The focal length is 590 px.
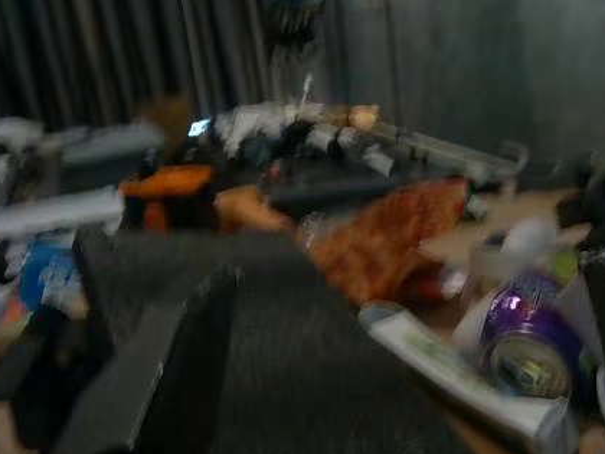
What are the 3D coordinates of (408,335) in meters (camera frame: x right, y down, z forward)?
(0.066, 0.067, 0.366)

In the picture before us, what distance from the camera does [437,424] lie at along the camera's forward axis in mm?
280

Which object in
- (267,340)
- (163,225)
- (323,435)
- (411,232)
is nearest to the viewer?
(323,435)

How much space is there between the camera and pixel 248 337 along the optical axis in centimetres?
30.3

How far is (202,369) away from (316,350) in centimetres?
22.6

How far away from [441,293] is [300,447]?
206 millimetres

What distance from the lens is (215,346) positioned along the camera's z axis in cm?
9.2

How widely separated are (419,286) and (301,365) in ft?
0.537

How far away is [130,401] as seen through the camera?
7.0cm

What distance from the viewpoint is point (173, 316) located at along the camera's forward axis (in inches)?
3.28

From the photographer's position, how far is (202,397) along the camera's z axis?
8.5cm

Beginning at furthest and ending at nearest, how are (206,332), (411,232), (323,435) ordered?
(411,232)
(323,435)
(206,332)

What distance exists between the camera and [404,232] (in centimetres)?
44.1

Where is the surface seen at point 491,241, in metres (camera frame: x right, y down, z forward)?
(0.151, 0.012, 0.458)

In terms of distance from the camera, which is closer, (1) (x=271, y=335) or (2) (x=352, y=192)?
(1) (x=271, y=335)

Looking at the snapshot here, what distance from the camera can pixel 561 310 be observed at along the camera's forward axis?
1.067 ft

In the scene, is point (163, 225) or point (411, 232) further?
point (163, 225)

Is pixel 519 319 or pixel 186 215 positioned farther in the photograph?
pixel 186 215

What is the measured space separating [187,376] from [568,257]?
337 mm

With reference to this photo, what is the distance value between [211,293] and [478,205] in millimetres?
536

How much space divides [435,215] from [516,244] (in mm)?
64

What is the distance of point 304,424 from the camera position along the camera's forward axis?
10.37 inches

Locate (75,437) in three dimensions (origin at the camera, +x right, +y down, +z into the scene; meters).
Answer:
(-0.024, 0.022, 0.066)
